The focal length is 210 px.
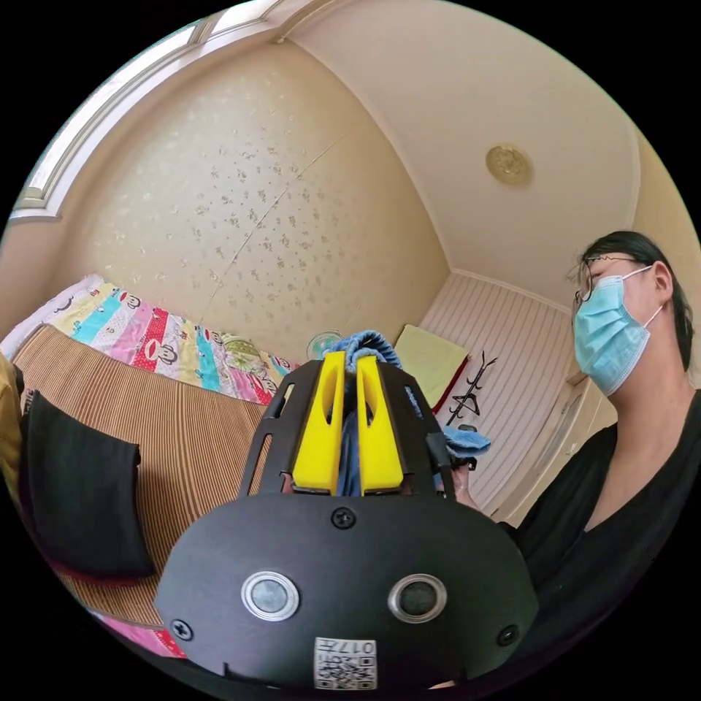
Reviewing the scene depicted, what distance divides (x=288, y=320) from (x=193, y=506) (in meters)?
1.637

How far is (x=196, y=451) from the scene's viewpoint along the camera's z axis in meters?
0.471

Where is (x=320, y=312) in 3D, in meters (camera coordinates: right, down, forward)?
(-0.321, -0.434, 1.978)

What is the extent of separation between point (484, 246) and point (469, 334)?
129.1cm

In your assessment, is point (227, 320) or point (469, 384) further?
point (469, 384)

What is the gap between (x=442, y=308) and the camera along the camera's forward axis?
3.117 metres

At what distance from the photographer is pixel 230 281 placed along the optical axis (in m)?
1.319

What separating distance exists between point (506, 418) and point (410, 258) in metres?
2.415

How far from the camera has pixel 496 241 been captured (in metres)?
2.030

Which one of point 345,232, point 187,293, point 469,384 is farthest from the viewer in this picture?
point 469,384

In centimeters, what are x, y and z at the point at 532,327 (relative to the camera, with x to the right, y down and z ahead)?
(254.0, -42.1, 225.4)

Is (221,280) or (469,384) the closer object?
(221,280)

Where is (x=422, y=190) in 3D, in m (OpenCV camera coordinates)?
(0.854, -2.072, 1.984)

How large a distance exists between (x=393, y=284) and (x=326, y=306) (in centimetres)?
100.3

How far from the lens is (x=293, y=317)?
5.934ft

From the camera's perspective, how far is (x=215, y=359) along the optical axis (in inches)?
41.29

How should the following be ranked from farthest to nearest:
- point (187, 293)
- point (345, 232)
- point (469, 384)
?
point (469, 384)
point (345, 232)
point (187, 293)

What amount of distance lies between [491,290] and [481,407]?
5.965 feet

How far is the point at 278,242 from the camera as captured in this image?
56.29 inches

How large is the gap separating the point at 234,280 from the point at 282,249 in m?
0.456

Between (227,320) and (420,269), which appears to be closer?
(227,320)

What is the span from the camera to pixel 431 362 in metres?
2.651

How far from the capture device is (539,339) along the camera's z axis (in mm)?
2162
